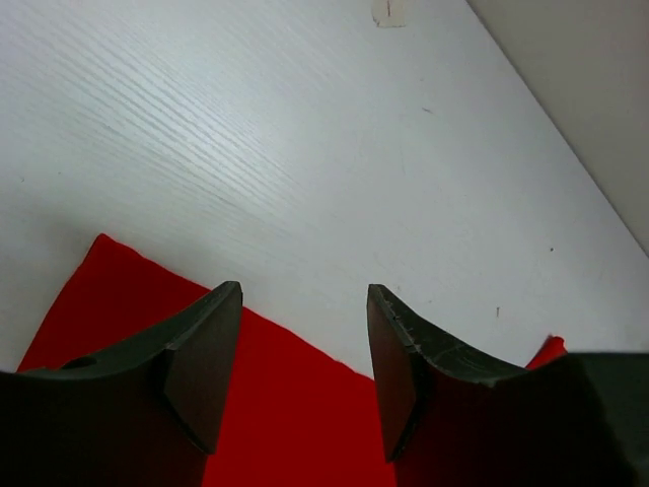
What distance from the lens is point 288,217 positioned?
245 mm

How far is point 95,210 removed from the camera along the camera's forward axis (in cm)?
19.4

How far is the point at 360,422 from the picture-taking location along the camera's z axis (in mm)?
305

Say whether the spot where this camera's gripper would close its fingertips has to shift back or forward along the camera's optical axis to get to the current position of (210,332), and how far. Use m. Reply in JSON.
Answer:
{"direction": "back", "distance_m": 0.041}

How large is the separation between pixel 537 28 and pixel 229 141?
0.762 ft

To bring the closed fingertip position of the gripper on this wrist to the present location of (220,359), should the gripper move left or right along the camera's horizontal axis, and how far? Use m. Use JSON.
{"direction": "left", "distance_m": 0.024}

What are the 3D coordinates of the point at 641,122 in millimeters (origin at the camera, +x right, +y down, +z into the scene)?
(256, -98, 310)

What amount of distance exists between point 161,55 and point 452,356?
194 millimetres

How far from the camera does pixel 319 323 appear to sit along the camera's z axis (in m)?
0.27

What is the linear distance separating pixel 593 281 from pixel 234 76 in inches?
17.18

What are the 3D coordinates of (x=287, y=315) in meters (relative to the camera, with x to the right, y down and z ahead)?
(-0.019, 0.044, 0.257)

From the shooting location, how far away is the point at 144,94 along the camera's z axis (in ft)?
0.64

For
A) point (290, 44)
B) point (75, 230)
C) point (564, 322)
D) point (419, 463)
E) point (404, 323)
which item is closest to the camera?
point (419, 463)

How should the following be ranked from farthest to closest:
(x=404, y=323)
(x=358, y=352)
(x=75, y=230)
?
(x=358, y=352) > (x=75, y=230) > (x=404, y=323)

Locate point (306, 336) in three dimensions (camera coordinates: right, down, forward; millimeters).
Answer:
(-7, 60, 267)

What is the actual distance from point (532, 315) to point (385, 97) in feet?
0.88

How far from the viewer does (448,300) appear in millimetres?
328

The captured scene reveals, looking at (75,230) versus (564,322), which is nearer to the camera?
(75,230)

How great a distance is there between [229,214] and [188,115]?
0.06 m

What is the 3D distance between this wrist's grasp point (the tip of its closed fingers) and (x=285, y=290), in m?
0.10

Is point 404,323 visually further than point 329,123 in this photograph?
No

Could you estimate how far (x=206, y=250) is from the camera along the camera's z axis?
22.4 cm

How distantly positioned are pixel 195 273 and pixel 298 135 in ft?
0.33

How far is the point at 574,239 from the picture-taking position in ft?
1.32

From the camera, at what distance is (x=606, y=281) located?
45.1 cm

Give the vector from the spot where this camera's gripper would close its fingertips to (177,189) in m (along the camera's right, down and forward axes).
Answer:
(-0.068, -0.048, 0.061)

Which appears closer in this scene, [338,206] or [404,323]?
[404,323]
